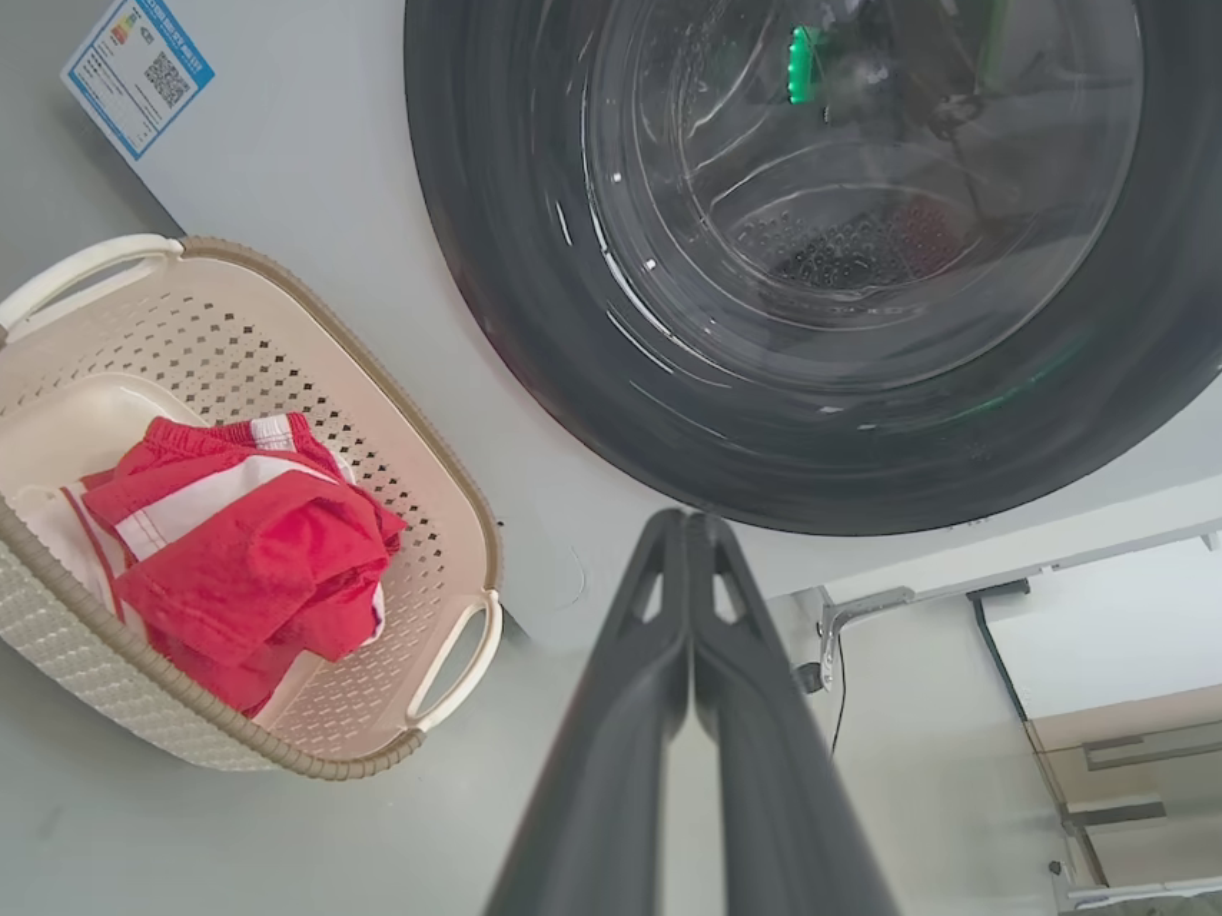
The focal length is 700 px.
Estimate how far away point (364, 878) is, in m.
0.522
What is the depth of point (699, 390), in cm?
46.2
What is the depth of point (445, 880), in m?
0.593
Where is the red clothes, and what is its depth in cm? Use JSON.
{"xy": [239, 550], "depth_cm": 36.0}
